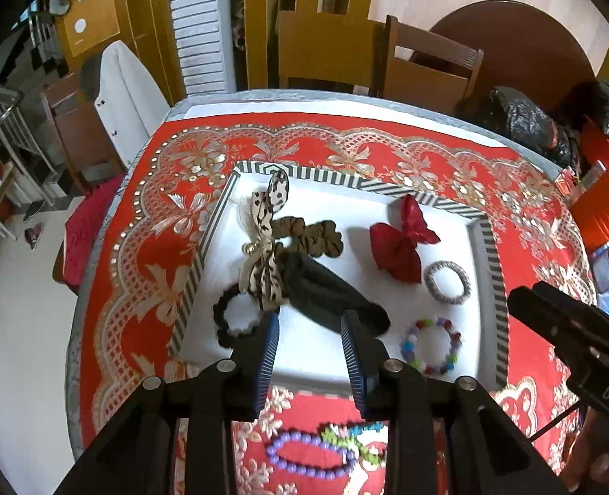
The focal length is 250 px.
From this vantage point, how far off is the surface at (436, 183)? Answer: 339 millimetres
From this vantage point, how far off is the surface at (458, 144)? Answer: 406 millimetres
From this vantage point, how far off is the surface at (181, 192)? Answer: 303 millimetres
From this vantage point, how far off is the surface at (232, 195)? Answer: 279 millimetres
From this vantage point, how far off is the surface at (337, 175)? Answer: 280 millimetres
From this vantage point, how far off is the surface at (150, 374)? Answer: 194 millimetres
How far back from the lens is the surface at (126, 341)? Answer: 206 millimetres
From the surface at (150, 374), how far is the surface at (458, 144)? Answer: 613 millimetres
